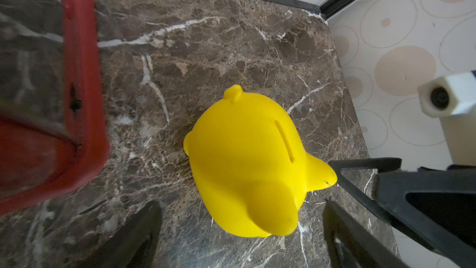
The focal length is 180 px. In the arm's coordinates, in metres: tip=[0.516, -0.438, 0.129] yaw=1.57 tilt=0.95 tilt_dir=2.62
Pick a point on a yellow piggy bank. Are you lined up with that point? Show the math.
Yellow piggy bank: pixel (256, 173)
Where the gripper would land if it went straight down: (200, 199)
Offset right in the image ≈ 0.019 m
Offset up in the image ≈ 0.019 m
Image right, in the arm's axes = (cos(yaw), sin(yaw)) = (cos(1.57), sin(1.57)) = (0.001, 1.000)
Image up, in the arm's axes = (-sin(yaw), cos(yaw)) = (-1.000, 0.001)
Move = offset right × image right + offset up × image up = 0.019 × (0.001, 1.000) + 0.019 × (-1.000, 0.001) = (-0.019, 0.019) m
Target = tip + move = (0.516, -0.438) + (-0.019, 0.019) = (0.497, -0.419) m
Length of the move = √((-0.019)² + 0.019²) = 0.027 m
Lined up (within 0.02 m)? 0.027 ≥ 0.02, so no
